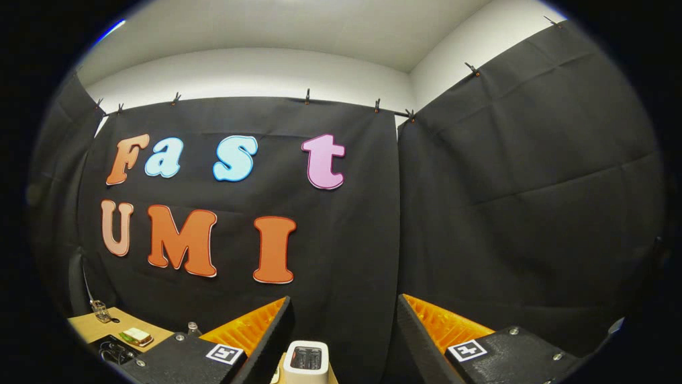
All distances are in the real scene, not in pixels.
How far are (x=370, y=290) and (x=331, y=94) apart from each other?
1.525 m

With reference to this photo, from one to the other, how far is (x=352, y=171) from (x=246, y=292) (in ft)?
2.150

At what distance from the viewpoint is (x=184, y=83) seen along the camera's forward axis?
4.379 ft

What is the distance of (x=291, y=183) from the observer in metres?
0.803

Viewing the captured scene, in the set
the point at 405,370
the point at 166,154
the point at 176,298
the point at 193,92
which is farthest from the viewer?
the point at 193,92

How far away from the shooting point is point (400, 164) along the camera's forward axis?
0.993 meters

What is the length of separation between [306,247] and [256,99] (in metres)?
0.772

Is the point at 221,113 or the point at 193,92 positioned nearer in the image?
the point at 221,113

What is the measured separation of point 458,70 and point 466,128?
89.7cm

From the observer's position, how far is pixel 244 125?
83.9 centimetres

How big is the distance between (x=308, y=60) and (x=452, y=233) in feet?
6.379

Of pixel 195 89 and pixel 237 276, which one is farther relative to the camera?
pixel 195 89

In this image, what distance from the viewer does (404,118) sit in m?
1.081

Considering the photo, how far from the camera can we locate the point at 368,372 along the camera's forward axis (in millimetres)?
591

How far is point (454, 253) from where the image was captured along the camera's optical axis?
23.88 inches

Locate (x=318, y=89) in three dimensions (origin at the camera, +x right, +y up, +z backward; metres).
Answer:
(-0.168, 0.924, -1.567)

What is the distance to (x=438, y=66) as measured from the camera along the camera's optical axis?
1346mm

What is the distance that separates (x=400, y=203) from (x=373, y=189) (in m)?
0.153

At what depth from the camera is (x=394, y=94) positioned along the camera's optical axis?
5.482 ft

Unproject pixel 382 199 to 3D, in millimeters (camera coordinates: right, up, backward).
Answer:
(159, -28, -827)

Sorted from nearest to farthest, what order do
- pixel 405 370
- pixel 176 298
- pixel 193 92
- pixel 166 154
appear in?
1. pixel 405 370
2. pixel 176 298
3. pixel 166 154
4. pixel 193 92

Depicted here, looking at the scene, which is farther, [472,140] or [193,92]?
[193,92]

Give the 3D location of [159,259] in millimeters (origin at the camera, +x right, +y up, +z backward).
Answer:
(-729, -273, -616)
